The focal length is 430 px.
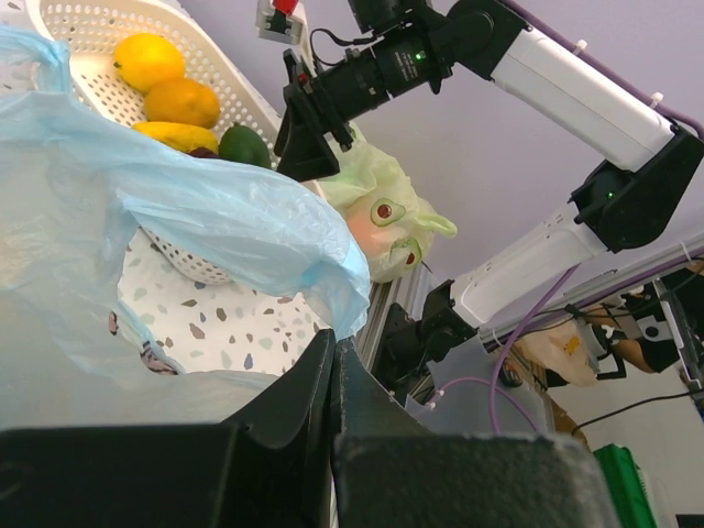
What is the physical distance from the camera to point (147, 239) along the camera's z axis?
453mm

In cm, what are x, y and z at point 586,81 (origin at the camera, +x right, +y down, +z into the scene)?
(20.5, -16.7, 38.1)

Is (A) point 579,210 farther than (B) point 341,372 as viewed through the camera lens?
Yes

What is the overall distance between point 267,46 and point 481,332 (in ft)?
2.35

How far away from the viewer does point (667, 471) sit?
2.09 m

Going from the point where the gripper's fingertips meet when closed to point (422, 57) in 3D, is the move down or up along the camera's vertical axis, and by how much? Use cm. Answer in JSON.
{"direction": "up", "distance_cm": 21.9}

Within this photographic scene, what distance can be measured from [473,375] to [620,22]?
62.6 cm

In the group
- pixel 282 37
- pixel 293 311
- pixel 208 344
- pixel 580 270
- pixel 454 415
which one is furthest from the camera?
pixel 580 270

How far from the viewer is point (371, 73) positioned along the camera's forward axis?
409 mm

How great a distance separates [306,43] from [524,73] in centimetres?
21.0

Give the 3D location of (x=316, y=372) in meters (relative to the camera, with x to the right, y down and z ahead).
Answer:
(-0.010, 0.025, 0.103)

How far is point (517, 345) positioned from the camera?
106.4 centimetres

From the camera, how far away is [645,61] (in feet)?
2.01

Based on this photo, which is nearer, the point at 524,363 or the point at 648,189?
the point at 648,189

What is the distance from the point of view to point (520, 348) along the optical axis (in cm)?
106.7

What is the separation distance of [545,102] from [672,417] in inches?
101.79

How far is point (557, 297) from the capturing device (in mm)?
879

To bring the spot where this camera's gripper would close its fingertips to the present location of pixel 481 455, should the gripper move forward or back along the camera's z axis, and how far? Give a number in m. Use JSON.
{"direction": "back", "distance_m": 0.116}

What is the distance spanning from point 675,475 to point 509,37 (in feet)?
8.18

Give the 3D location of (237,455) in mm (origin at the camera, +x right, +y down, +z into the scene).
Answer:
(-11, 17, 38)

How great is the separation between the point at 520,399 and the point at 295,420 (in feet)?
3.26

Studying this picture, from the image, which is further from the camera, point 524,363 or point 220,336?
point 524,363

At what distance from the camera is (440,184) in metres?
0.82

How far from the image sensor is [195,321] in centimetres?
44.8

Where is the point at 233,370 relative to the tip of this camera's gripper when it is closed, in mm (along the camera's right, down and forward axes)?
(-124, 84, 303)

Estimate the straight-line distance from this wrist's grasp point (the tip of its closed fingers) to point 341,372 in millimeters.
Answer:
45

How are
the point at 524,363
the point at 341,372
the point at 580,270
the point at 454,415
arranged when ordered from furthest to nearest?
1. the point at 524,363
2. the point at 580,270
3. the point at 454,415
4. the point at 341,372
